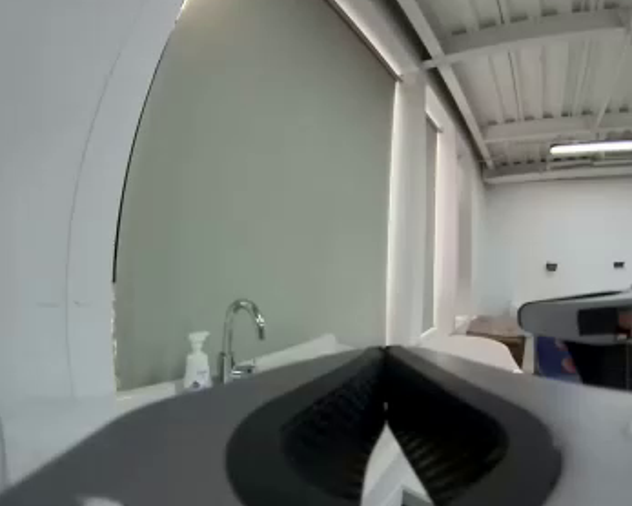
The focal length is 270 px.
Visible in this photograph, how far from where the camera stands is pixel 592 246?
2.831m

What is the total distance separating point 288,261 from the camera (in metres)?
1.114

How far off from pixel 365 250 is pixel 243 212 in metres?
0.821

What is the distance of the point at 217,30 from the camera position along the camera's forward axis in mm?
777

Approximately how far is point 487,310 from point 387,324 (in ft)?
9.950

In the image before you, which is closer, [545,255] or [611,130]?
[611,130]

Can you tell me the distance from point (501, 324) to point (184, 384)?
101.28 inches

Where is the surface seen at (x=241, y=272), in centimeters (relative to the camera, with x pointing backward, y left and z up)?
(-94.8, 25.4, -6.6)

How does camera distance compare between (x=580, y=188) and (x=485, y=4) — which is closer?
(x=485, y=4)

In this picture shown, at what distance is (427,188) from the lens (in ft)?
7.855

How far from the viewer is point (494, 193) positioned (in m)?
3.810

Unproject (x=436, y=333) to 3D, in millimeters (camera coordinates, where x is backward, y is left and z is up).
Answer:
(-2562, -1182, -851)

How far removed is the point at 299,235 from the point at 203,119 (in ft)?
1.883

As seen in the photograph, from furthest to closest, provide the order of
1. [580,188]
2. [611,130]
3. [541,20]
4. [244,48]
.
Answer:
[580,188] → [611,130] → [541,20] → [244,48]

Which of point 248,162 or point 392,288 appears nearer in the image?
point 248,162

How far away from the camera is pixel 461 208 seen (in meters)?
3.292

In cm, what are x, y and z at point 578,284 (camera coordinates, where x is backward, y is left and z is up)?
(-297.8, -387.7, -61.6)

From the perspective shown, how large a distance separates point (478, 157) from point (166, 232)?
14.222 ft

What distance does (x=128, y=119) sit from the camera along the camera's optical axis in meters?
0.521

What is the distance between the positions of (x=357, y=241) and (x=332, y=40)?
44.44 inches

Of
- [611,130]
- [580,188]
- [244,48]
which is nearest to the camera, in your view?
[244,48]

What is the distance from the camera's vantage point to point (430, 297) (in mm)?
2555

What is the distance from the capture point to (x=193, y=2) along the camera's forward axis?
0.691 m
